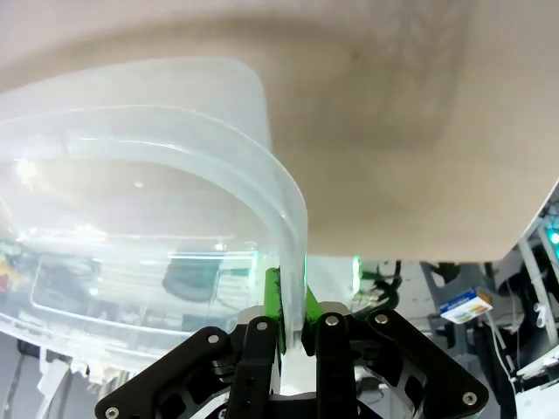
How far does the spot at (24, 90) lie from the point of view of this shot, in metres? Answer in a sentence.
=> I'd estimate 0.164 m.
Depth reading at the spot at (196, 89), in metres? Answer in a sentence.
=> It's roughly 0.167 m from the lens.
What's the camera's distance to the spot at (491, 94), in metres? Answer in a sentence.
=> The spot at (491, 94) sits about 0.147 m away.
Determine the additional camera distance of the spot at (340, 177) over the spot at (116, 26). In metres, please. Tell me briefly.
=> Roughly 0.070 m farther from the camera.
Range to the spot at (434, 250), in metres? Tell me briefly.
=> Depth: 0.256 m.
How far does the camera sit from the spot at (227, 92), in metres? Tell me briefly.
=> Estimated at 0.168 m.
